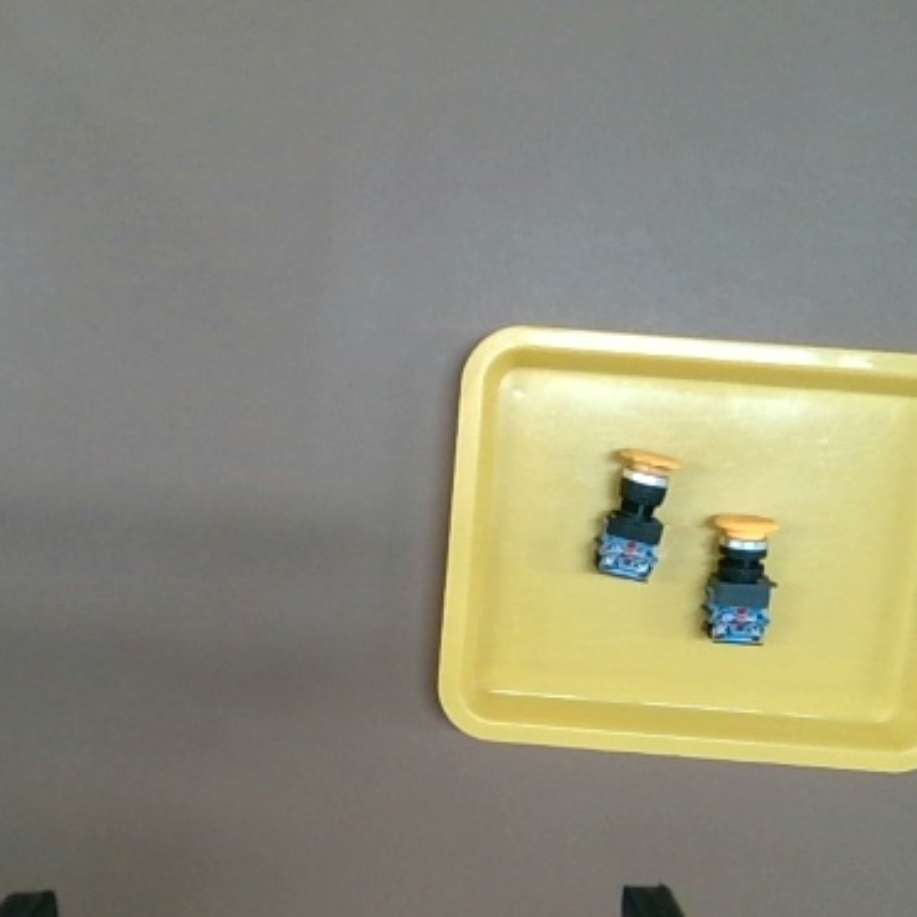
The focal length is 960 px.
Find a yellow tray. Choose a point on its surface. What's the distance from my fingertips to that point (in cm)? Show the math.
Where the fingertips would meet: pixel (342, 906), depth ≈ 16.4 cm
Yellow tray: pixel (841, 457), depth ≈ 61.0 cm
Ahead = object depth - fingertip depth = 61.0 - 16.4 = 44.6 cm
Right of the fingertips ≈ 29.1 cm
Down from the fingertips ≈ -12.5 cm
Straight-line distance = sqrt(ahead^2 + right^2 + down^2) = sqrt(44.6^2 + 29.1^2 + (-12.5)^2) = 54.7 cm
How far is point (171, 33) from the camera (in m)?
0.59
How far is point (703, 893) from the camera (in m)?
0.66
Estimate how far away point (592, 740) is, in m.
0.62
